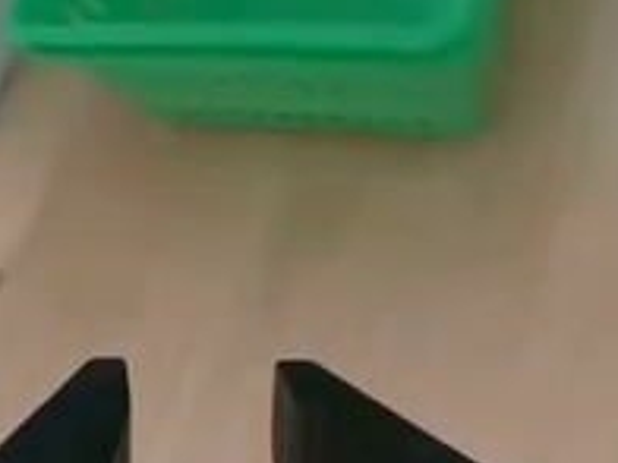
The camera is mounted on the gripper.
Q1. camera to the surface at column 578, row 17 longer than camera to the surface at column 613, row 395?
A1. yes

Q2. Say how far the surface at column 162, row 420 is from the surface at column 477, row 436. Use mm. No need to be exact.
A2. 80 mm

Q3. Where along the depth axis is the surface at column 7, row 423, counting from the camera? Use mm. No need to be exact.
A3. 282 mm

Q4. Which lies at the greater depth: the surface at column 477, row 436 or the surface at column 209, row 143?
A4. the surface at column 209, row 143

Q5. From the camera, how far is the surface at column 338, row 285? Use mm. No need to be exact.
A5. 270 mm

